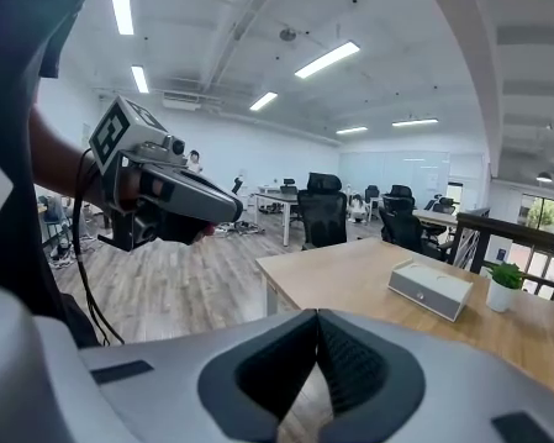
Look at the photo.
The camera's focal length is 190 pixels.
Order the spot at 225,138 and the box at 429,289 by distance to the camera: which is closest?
The box at 429,289
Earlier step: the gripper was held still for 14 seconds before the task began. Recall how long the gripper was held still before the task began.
It was held still for 14 seconds.
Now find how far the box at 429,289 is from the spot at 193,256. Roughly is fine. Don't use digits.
Nine feet
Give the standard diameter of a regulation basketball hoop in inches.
18 inches
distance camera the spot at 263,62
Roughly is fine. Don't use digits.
Eleven feet
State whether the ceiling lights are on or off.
The ceiling lights are on.
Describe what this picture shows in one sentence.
A wide-angle view from a gripper shows a bright office with a wooden floor, desks and black office chairs, while a person at the left holds a handheld device with a black-and-white marker on it.
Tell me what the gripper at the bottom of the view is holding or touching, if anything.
The gripper isn't holding or touching anything.
